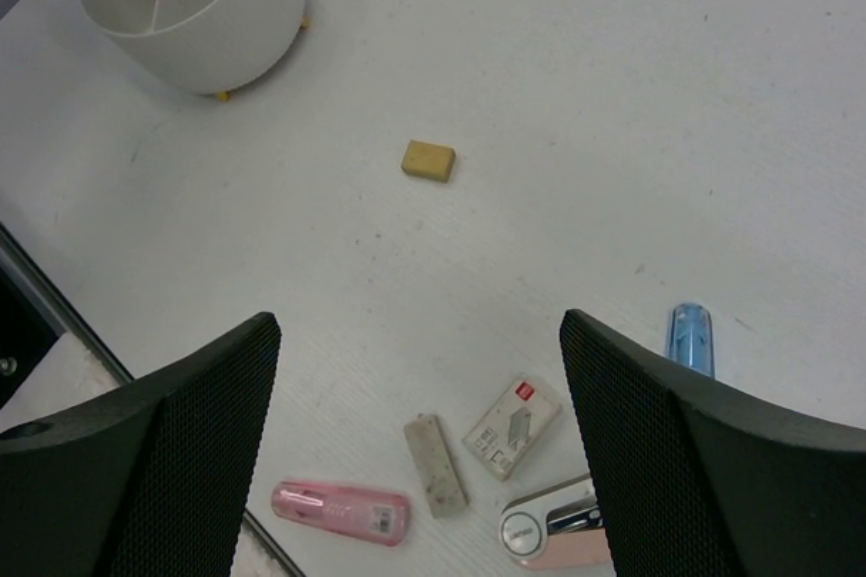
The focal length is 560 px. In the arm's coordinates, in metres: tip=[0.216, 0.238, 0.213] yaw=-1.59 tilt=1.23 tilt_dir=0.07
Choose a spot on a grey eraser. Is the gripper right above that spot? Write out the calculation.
Grey eraser: pixel (446, 497)
Going straight down, the gripper lands at: (508, 383)
Error right in the image ≈ -0.037 m
Error up in the image ≈ -0.064 m
Image right, in the arm's axes = (cos(yaw), sin(yaw)) = (cos(-1.59), sin(-1.59)) = (-0.019, -1.000)
Image up, in the arm's axes = (-sin(yaw), cos(yaw)) = (1.000, -0.019)
Move = error right × image right + error up × image up = -0.037 × (-0.019, -1.000) + (-0.064) × (1.000, -0.019) = (-0.063, 0.038) m
Target = tip + move = (0.216, 0.238) + (-0.063, 0.038) = (0.153, 0.276) m
Length of the move = √((-0.063)² + 0.038²) = 0.074 m
Lined up (within 0.02 m)? 0.074 ≥ 0.02, so no
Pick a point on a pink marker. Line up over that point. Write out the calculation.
Pink marker: pixel (351, 512)
Going straight down, the gripper lands at: (508, 383)
Error right in the image ≈ -0.094 m
Error up in the image ≈ -0.072 m
Image right, in the arm's axes = (cos(yaw), sin(yaw)) = (cos(-1.59), sin(-1.59)) = (-0.019, -1.000)
Image up, in the arm's axes = (-sin(yaw), cos(yaw)) = (1.000, -0.019)
Move = error right × image right + error up × image up = -0.094 × (-0.019, -1.000) + (-0.072) × (1.000, -0.019) = (-0.070, 0.095) m
Target = tip + move = (0.216, 0.238) + (-0.070, 0.095) = (0.146, 0.333) m
Length of the move = √((-0.070)² + 0.095²) = 0.118 m
Lined up already (within 0.02 m)? 0.118 ≥ 0.02, so no
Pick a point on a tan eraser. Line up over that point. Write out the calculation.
Tan eraser: pixel (428, 160)
Going straight down, the gripper lands at: (508, 383)
Error right in the image ≈ -0.046 m
Error up in the image ≈ 0.148 m
Image right, in the arm's axes = (cos(yaw), sin(yaw)) = (cos(-1.59), sin(-1.59)) = (-0.019, -1.000)
Image up, in the arm's axes = (-sin(yaw), cos(yaw)) = (1.000, -0.019)
Move = error right × image right + error up × image up = -0.046 × (-0.019, -1.000) + 0.148 × (1.000, -0.019) = (0.149, 0.043) m
Target = tip + move = (0.216, 0.238) + (0.149, 0.043) = (0.365, 0.281) m
Length of the move = √(0.149² + 0.043²) = 0.155 m
Lined up already (within 0.02 m)? 0.155 ≥ 0.02, so no
